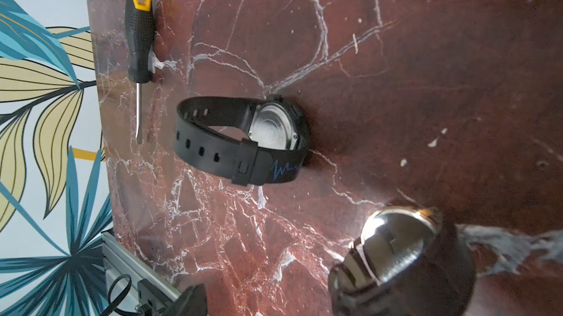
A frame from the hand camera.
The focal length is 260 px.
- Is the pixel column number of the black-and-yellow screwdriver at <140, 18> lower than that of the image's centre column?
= yes
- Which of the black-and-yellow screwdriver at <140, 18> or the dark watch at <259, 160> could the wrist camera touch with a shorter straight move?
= the dark watch
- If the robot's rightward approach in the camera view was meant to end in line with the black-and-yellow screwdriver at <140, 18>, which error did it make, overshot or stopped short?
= overshot
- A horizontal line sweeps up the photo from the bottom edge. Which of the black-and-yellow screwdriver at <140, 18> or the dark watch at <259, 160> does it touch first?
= the dark watch
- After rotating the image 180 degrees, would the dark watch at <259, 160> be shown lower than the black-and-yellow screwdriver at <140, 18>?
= no
